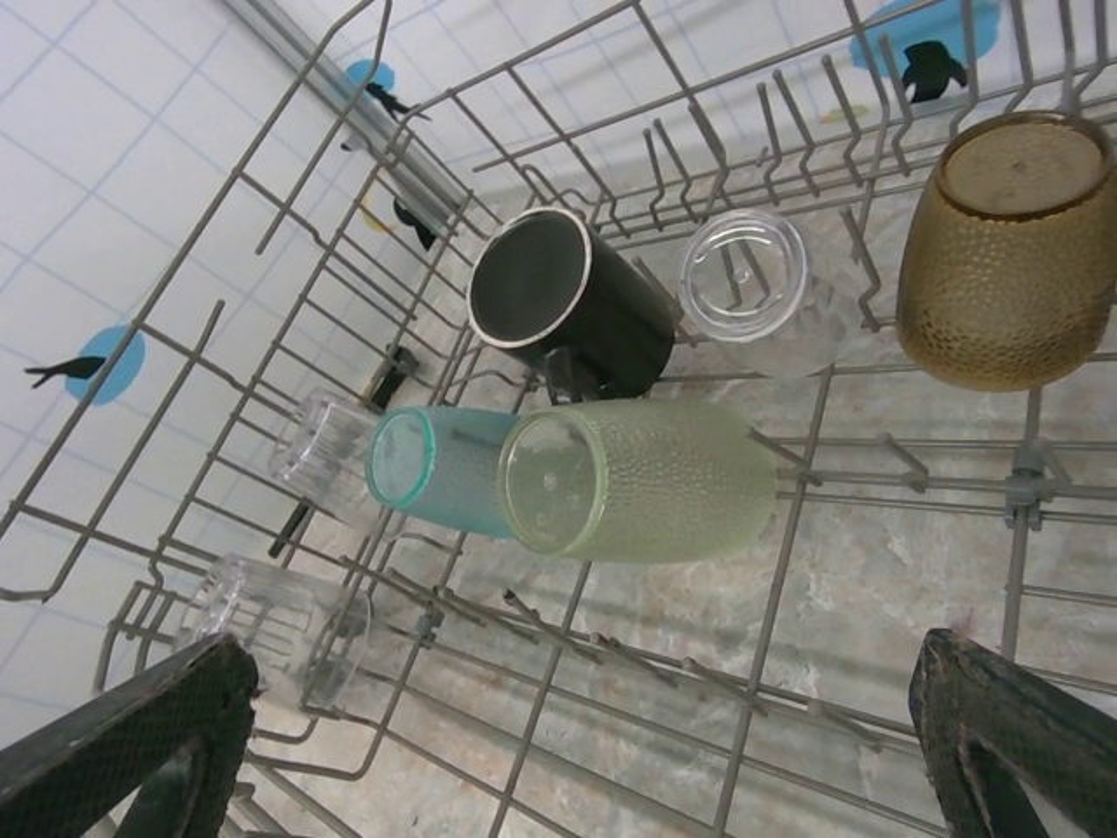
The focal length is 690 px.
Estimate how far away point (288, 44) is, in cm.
70.0
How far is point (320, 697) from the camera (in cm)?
44.5
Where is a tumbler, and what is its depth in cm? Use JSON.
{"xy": [1013, 245], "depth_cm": 21.4}
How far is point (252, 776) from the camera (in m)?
0.50
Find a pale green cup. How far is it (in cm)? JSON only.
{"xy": [637, 480], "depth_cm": 25.8}
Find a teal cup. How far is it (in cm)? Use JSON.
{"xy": [445, 468], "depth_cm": 34.5}
